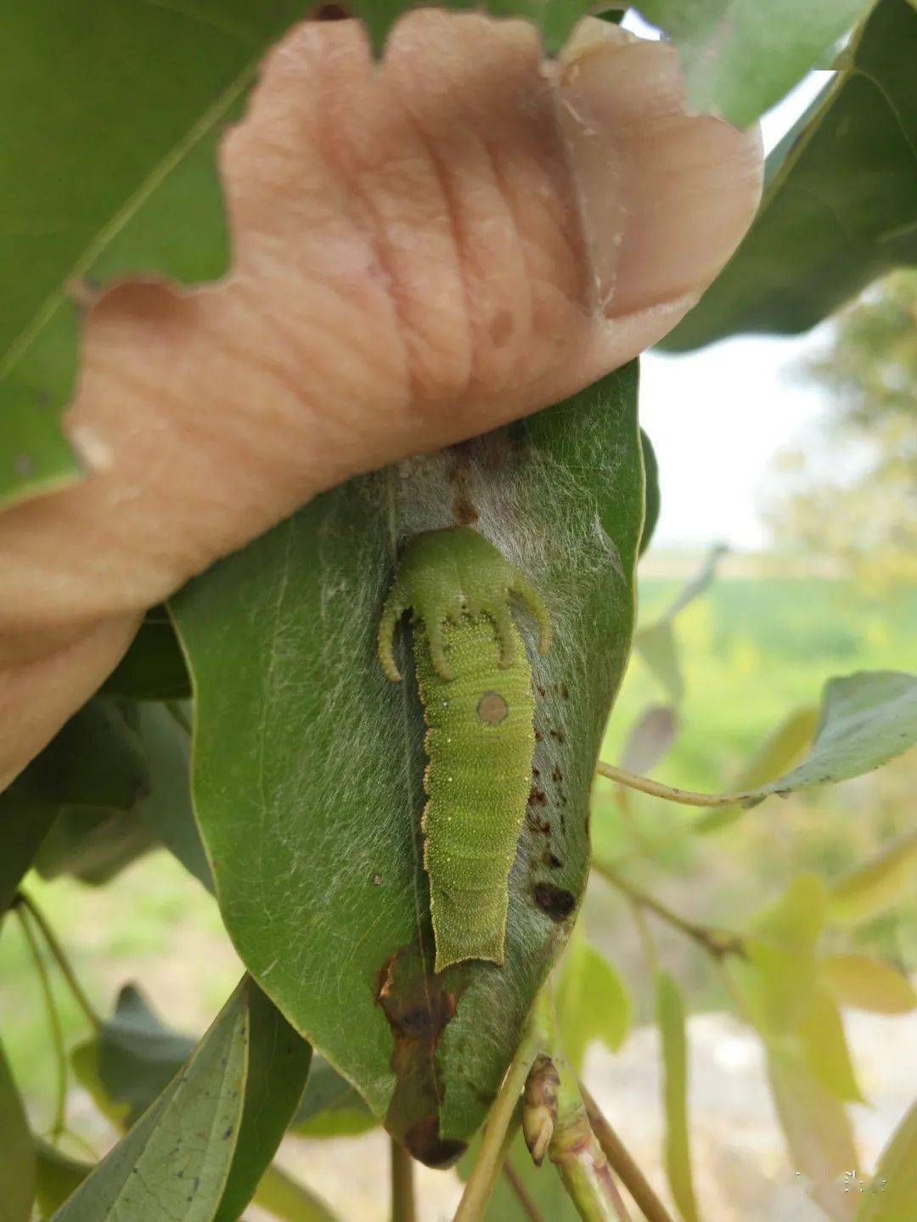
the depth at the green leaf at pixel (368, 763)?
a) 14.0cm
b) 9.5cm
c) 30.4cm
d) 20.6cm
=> b
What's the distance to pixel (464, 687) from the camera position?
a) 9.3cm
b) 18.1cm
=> a
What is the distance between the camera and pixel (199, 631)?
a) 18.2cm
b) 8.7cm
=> b
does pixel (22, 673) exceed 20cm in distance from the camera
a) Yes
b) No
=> b
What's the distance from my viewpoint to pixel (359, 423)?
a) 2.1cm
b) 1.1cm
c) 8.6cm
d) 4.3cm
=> c
